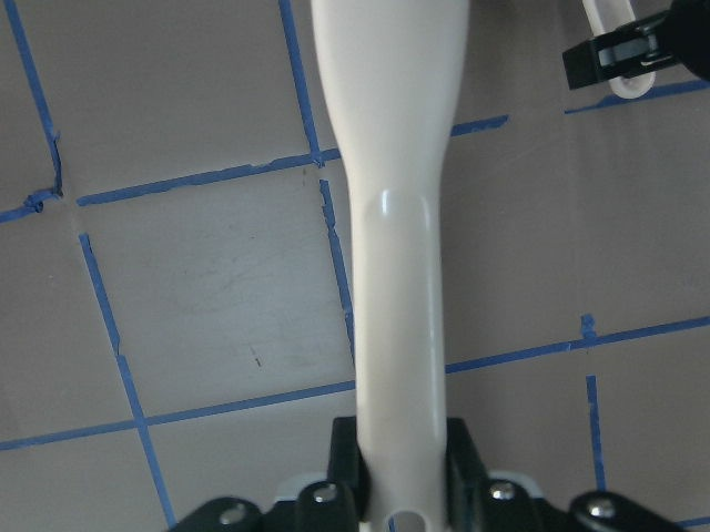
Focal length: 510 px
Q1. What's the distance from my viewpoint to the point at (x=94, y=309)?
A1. about 51.9 centimetres

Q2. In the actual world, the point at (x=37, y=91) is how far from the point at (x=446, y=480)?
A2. about 50.7 centimetres

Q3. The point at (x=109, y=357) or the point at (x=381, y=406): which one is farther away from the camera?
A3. the point at (x=109, y=357)

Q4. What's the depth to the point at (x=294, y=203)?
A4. about 49.8 centimetres

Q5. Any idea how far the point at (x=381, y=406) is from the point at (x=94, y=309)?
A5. about 47.5 centimetres

